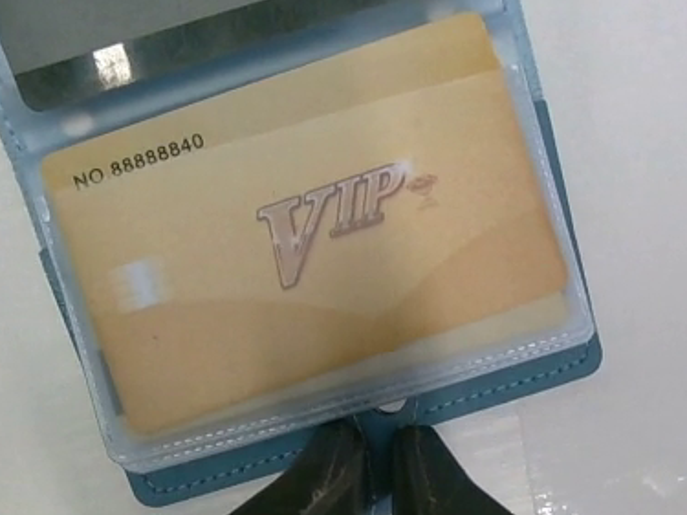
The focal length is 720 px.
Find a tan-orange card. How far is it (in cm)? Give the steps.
Position in the image: (323, 219)
Edge pixels: (88, 309), (533, 161)
Size in the image = √((533 - 88)² + (309 - 161)²) = 469 px
True size ≈ 8.3 cm
Distance from the camera = focal length × true size / size in the image = 720 × 8.3 / 469 = 12.7 cm
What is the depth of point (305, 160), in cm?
12.5
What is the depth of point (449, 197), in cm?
12.6
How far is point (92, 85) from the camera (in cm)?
12.3
